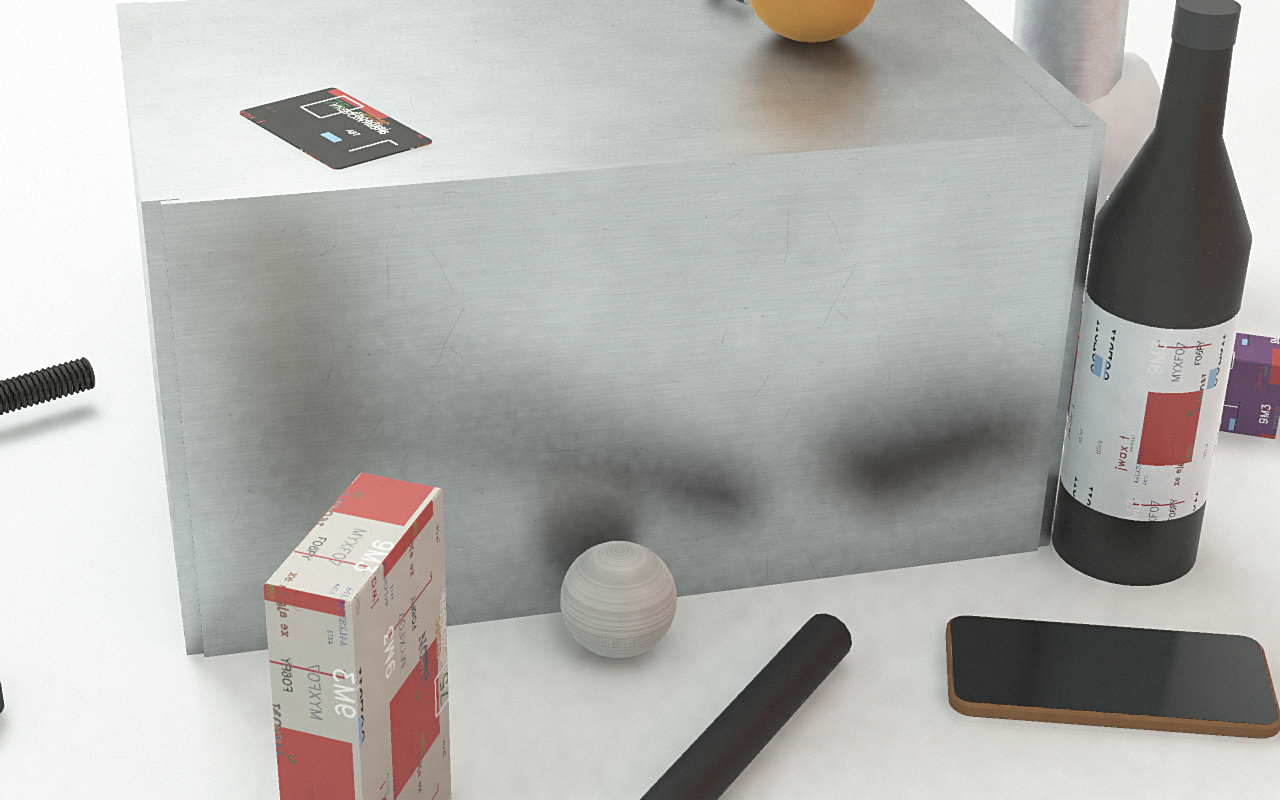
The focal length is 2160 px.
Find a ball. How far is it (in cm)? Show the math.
Position in the image: (618, 599)
Opposite edges: (619, 541), (619, 657)
Span in the image = 657 - 541 = 116 px
Actual span ≈ 5.5 cm
Distance from the camera = focal length × actual span / span in the image = 2160 × 5.5 / 116 = 102.4 cm
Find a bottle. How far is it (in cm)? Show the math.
Position in the image: (1158, 328)
Opposite edges: (1087, 279), (1241, 301)
Span in the image = √((1241 - 1087)² + (301 - 279)²) = 156 px
Actual span ≈ 7.4 cm
Distance from the camera = focal length × actual span / span in the image = 2160 × 7.4 / 156 = 102.5 cm
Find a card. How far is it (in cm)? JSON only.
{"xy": [335, 128], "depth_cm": 100.7}
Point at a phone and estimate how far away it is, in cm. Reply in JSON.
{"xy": [1110, 677], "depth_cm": 103.7}
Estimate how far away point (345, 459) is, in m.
1.015
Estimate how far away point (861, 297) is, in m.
1.043
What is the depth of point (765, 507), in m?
1.089
